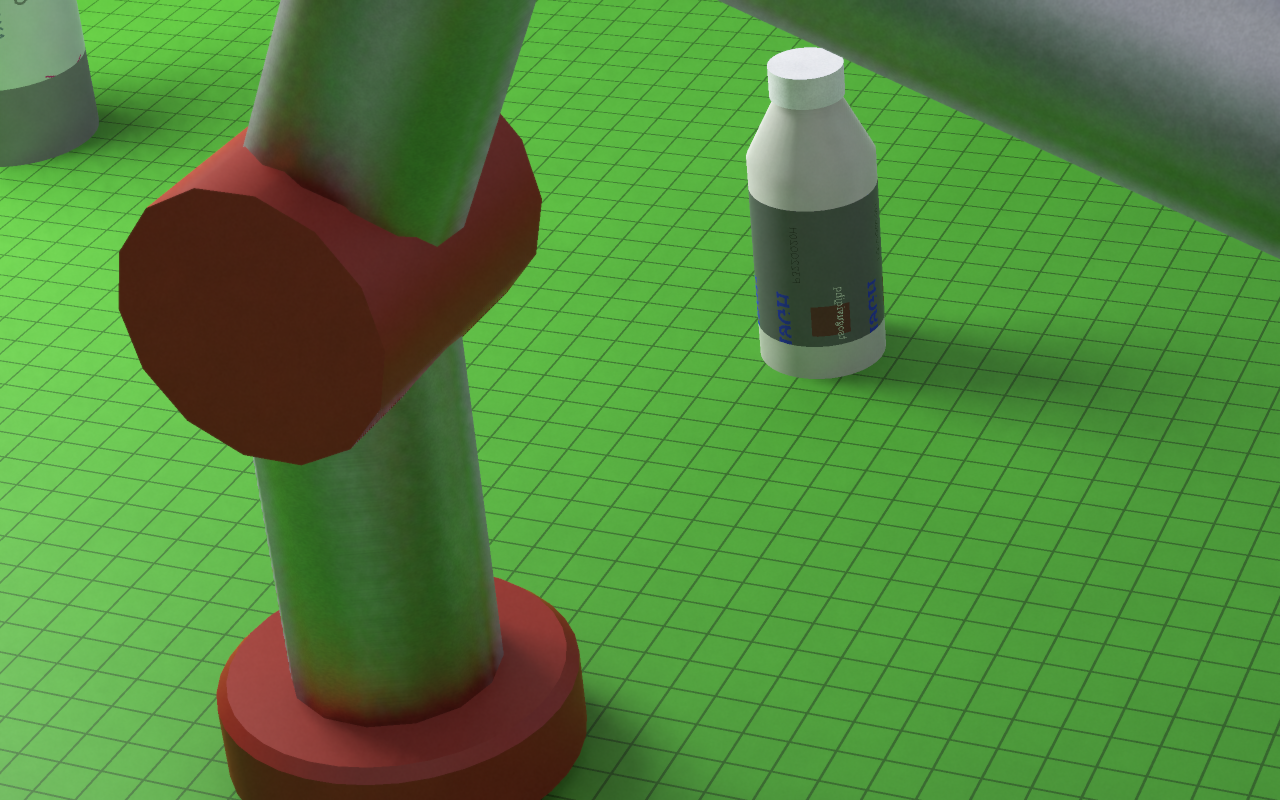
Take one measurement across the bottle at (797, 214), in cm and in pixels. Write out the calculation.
Real size ≈ 5.1 cm
Edge pixels: (750, 217), (878, 209)
Size in the image = √((878 − 750)² + (217 − 209)²) = 128 px
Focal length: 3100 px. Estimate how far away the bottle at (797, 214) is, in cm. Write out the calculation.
Distance from the camera = focal length × real size ÷ size in the image = 3100 × 5.1 ÷ 128 = 123.5 cm
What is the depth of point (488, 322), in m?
1.322
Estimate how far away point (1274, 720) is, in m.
1.037
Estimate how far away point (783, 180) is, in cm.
121.5
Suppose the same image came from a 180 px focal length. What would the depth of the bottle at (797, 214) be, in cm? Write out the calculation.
Distance from the camera = focal length × real size ÷ size in the image = 180 × 5.1 ÷ 128 = 7.2 cm
